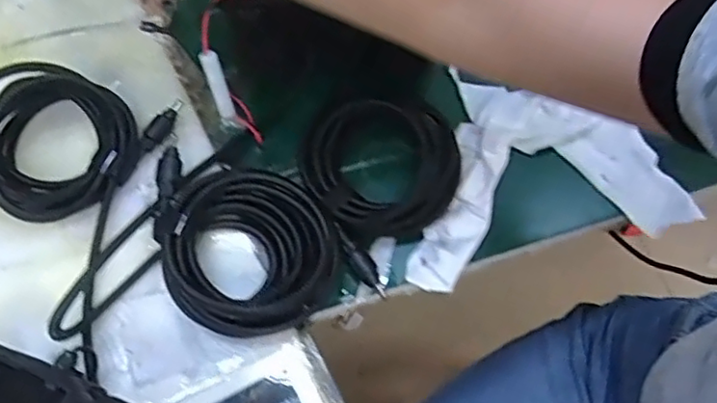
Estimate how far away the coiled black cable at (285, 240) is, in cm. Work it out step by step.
Opposite edges: (165, 284), (339, 203)
True size ≈ 13.8 cm
Size in the image = sqrt((339 - 165)^2 + (284 - 203)^2) = 192 px
Focal length ≈ 620 px
Distance = focal length * true size / size in the image = 620 * 13.8 / 192 = 44.6 cm
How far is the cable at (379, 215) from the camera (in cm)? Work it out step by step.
Opposite edges: (300, 174), (460, 174)
True size ≈ 12.1 cm
Size in the image = 460 - 300 = 160 px
Distance = focal length * true size / size in the image = 620 * 12.1 / 160 = 46.9 cm
